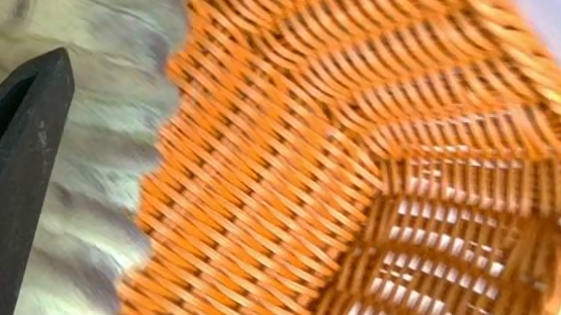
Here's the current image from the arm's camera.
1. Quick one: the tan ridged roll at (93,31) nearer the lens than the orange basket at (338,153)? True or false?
true
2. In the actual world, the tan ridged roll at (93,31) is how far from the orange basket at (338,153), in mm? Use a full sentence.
Taking depth into account, the tan ridged roll at (93,31) and the orange basket at (338,153) are 140 millimeters apart.
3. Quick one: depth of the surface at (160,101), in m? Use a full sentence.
The surface at (160,101) lies at roughly 0.155 meters from the camera.
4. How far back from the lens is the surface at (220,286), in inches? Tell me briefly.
The depth of the surface at (220,286) is 9.6 inches.
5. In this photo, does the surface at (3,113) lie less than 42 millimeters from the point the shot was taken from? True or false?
false
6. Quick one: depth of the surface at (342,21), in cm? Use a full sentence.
Relative to the camera, the surface at (342,21) sits at a depth of 21.6 centimeters.
